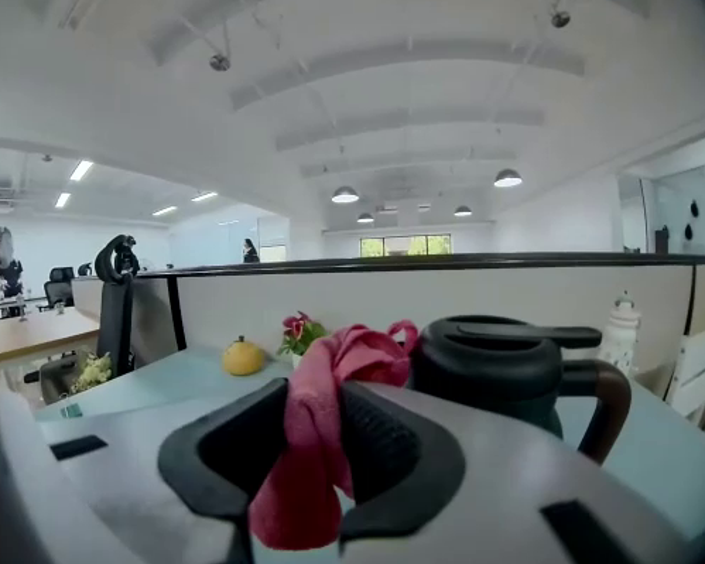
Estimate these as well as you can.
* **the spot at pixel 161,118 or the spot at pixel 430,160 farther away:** the spot at pixel 430,160
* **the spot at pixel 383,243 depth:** 6.28 meters
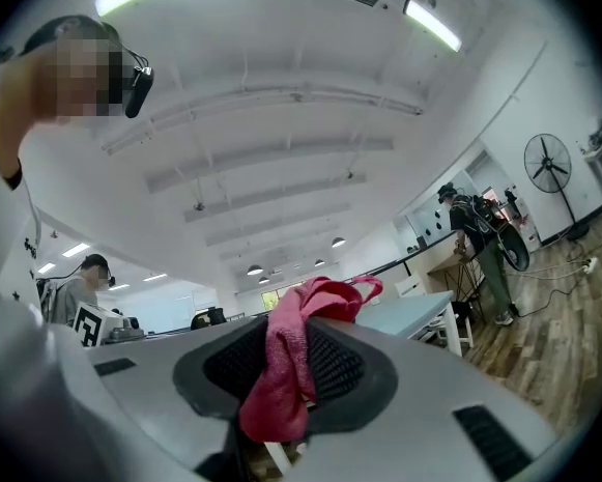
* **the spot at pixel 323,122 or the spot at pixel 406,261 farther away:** the spot at pixel 323,122
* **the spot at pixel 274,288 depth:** 7.21 meters
